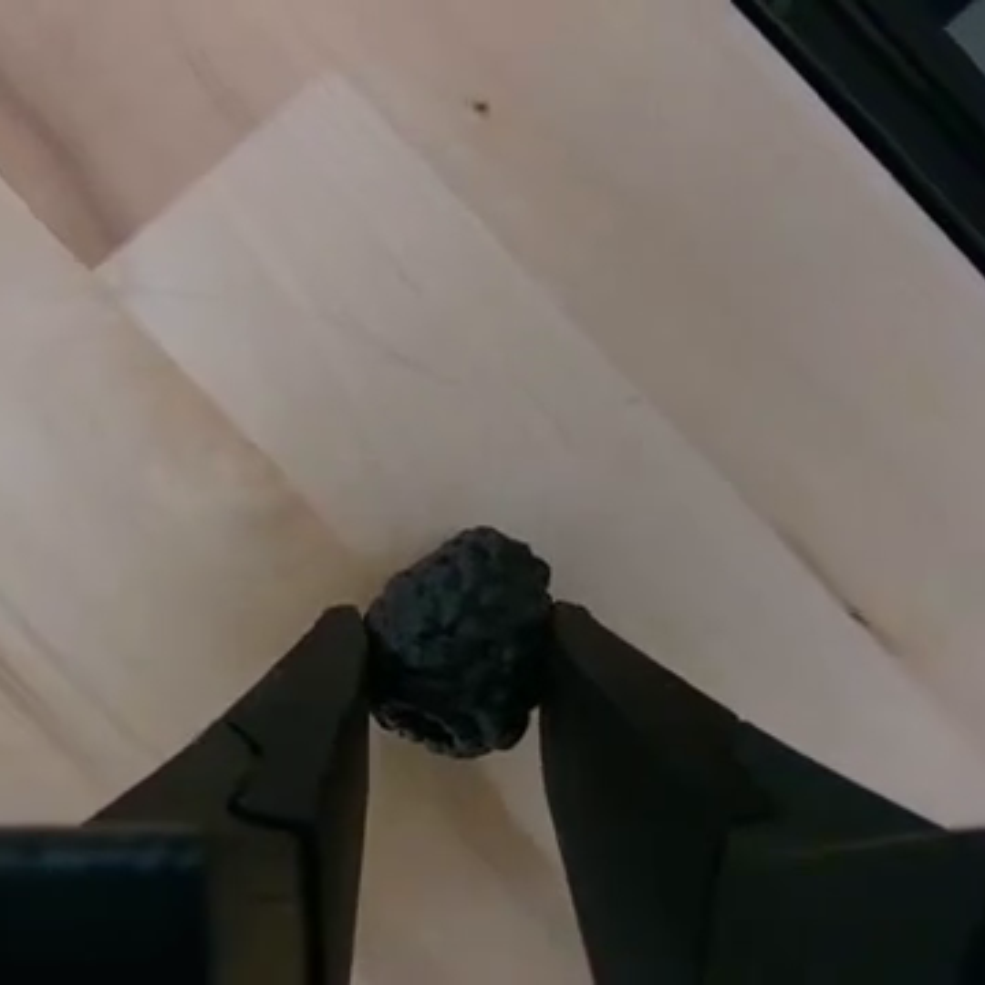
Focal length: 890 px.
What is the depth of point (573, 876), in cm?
8.9
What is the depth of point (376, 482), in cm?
11.6
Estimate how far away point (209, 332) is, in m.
0.115
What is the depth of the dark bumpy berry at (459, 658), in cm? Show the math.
True span ~ 2.6 cm
Edges: (459, 534), (459, 756)
Span in the image = 756 - 534 = 222 px
Depth = focal length * true span / span in the image = 890 * 2.6 / 222 = 10.4 cm
